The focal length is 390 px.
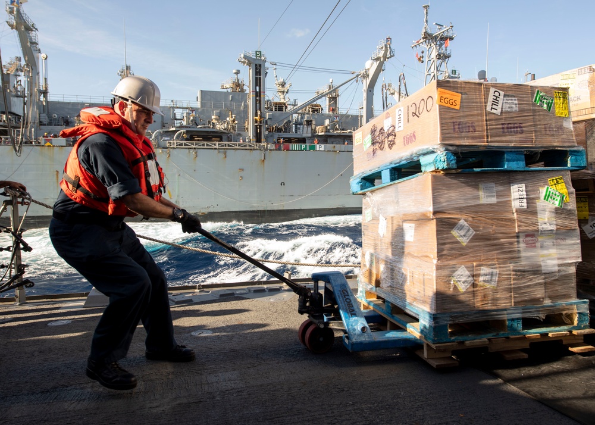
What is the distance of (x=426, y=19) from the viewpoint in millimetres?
27109

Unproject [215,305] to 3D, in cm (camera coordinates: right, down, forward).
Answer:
(-100, 112, 468)

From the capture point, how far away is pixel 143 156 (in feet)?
8.48

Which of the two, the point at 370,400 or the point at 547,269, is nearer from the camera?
the point at 370,400

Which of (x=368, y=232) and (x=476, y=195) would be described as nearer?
(x=476, y=195)

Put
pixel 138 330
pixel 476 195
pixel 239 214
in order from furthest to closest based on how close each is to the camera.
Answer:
pixel 239 214 > pixel 138 330 > pixel 476 195

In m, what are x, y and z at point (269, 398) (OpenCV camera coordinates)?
(-0.17, 1.13, 2.34)

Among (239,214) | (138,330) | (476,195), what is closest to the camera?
(476,195)

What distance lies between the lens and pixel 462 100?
9.28 feet

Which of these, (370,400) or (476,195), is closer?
(370,400)

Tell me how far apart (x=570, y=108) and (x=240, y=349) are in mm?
3581

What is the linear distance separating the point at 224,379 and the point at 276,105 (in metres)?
31.6

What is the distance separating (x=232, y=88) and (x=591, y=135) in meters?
31.1

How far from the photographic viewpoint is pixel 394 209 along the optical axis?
3297 mm

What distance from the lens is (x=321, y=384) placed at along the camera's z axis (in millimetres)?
2541

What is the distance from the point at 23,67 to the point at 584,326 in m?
31.7

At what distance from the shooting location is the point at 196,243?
1861 centimetres

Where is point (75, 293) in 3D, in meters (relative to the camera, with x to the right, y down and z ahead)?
(-3.11, 1.14, 5.40)

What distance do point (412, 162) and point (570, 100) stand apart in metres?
2.03

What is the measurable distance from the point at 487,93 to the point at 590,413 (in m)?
2.15

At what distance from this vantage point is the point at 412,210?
9.82 feet

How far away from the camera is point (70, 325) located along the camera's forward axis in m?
3.88

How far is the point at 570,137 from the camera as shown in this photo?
3.11 m
